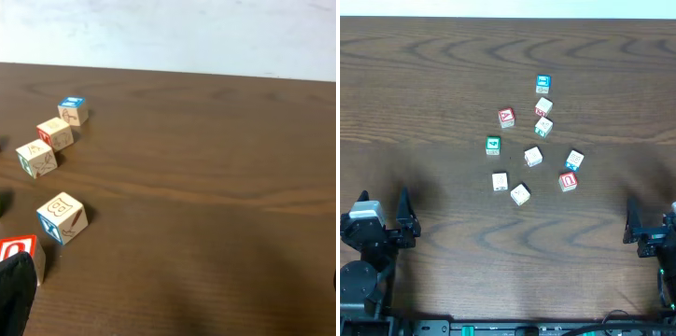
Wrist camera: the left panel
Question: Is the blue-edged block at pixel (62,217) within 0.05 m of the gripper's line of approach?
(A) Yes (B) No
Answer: B

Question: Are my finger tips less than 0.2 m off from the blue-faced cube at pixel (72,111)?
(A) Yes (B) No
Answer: B

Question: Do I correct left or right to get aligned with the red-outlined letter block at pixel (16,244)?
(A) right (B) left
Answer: B

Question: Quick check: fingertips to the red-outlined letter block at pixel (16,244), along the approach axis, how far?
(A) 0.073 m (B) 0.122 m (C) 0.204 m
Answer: B

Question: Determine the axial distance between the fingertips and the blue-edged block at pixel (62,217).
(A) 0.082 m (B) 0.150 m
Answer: B

